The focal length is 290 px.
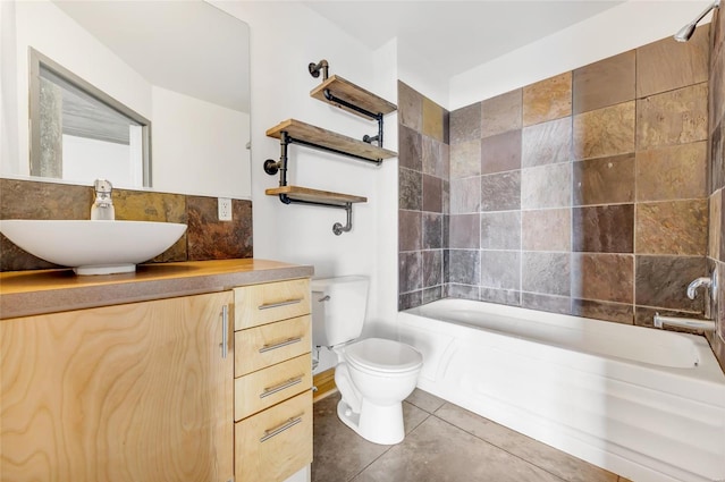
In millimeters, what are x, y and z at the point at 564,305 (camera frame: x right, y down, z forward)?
(1400, 449, 2016)

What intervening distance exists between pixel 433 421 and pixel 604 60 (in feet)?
8.10

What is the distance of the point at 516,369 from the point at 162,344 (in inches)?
63.7

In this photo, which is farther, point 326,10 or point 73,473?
point 326,10

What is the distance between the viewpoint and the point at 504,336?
1.61 meters

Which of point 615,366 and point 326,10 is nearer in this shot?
point 615,366

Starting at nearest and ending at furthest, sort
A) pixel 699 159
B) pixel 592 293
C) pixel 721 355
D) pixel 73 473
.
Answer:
1. pixel 73 473
2. pixel 721 355
3. pixel 699 159
4. pixel 592 293

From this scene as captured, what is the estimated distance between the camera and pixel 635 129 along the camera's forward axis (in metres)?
1.75

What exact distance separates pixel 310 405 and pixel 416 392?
1040 millimetres

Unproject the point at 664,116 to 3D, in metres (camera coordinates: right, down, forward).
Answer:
(1.73, -0.71, 1.67)

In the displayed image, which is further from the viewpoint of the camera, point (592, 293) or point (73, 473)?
point (592, 293)

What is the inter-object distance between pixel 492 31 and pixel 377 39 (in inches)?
31.5

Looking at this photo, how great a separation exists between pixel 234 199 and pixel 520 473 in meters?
1.83

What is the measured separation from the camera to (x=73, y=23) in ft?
3.56

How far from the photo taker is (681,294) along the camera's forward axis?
5.28 ft

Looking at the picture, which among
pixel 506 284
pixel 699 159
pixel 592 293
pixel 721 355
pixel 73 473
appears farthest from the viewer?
pixel 506 284

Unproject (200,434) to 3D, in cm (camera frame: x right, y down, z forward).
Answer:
(-47, 57, 85)

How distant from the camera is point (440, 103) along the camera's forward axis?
2503mm

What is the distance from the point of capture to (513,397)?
1.56 metres

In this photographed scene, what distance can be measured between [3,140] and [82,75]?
34cm

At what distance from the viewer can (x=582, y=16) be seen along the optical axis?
189cm

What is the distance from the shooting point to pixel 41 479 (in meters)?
0.63

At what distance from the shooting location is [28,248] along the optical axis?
0.76 metres
